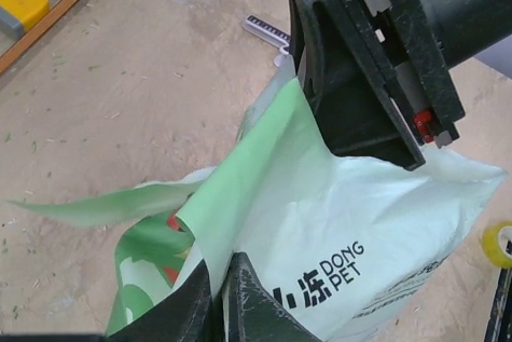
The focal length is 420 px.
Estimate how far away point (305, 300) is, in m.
0.162
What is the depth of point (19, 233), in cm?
35.4
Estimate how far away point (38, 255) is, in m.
0.351
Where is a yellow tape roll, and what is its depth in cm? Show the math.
Pixel: (506, 233)
Opposite edges: (507, 221), (507, 268)
Size in pixels = 268 - 221 = 47 px
Physical size ≈ 4.8 cm
Depth = focal length * physical size / size in pixels = 420 * 4.8 / 47 = 42.9 cm
